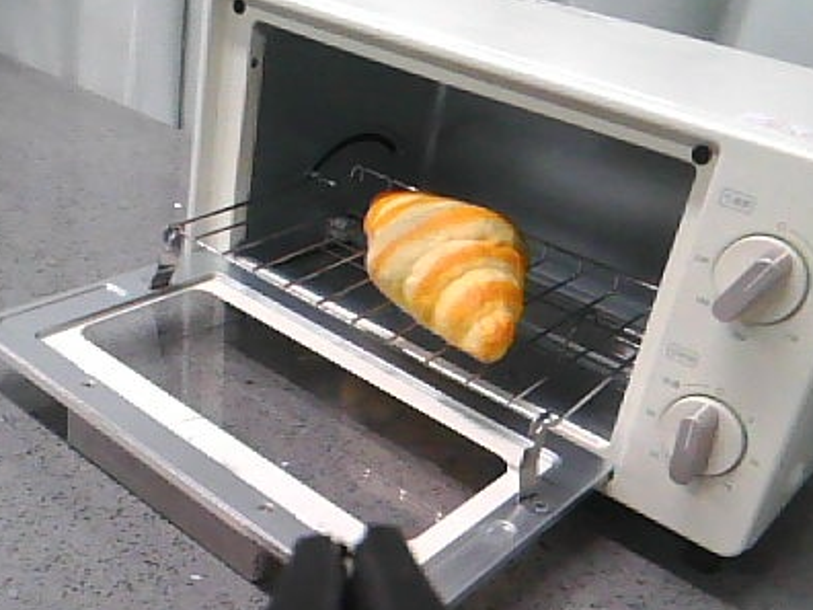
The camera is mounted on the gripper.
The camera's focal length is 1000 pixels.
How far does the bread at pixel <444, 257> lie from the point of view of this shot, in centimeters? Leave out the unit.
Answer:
48.7
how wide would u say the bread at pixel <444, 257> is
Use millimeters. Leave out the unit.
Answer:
66
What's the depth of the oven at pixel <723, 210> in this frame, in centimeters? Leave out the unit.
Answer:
40.0
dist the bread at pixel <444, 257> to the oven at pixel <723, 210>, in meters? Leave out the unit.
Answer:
0.135
